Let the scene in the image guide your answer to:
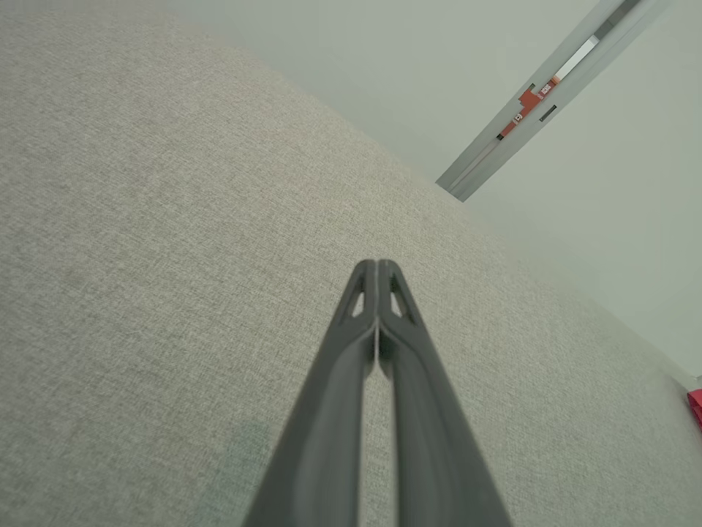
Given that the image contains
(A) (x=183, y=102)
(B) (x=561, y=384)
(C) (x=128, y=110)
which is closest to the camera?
(C) (x=128, y=110)

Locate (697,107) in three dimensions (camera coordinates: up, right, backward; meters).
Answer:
(0.268, 0.599, -0.557)

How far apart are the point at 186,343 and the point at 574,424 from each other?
0.290 meters

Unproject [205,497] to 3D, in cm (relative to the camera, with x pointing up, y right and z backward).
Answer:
(-9.1, -5.6, -14.1)

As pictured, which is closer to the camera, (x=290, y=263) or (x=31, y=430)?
(x=31, y=430)

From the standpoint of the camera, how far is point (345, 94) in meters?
0.685

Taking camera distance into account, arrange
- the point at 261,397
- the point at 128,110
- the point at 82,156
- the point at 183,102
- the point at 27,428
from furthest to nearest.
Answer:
the point at 183,102, the point at 128,110, the point at 82,156, the point at 261,397, the point at 27,428

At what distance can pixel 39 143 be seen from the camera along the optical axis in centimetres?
18.5

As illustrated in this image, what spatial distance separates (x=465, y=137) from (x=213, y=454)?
2.286 ft

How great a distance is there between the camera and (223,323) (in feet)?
0.592

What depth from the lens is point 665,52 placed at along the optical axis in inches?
20.58

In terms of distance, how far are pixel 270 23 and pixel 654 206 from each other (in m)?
0.828

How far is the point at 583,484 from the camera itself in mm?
243

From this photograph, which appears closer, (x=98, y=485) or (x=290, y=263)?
(x=98, y=485)

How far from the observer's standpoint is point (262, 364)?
17.9 centimetres

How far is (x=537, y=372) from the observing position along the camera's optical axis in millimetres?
288

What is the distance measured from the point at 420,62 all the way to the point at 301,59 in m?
0.223

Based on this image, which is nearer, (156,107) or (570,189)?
(156,107)

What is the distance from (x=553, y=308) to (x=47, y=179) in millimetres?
435

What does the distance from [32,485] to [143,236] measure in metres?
0.110

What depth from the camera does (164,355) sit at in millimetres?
160

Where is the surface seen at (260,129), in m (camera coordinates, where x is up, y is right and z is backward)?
(0.111, -0.073, -0.292)

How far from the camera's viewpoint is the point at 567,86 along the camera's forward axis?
1.939 ft
